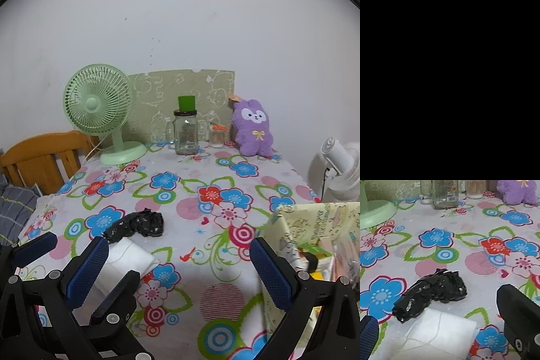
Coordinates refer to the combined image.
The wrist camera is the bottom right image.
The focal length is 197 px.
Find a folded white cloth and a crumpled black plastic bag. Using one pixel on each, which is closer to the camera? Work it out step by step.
Folded white cloth: at (435, 348), depth ~ 18.5 cm
Crumpled black plastic bag: at (431, 293), depth ~ 24.6 cm
Comparison: 18.5 < 24.6
Answer: folded white cloth
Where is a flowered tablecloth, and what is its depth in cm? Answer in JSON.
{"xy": [448, 244], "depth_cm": 38.3}
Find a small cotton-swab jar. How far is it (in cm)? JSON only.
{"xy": [476, 186], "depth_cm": 56.7}
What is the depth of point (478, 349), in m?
0.21
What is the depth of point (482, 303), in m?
0.26
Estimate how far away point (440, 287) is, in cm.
24.7
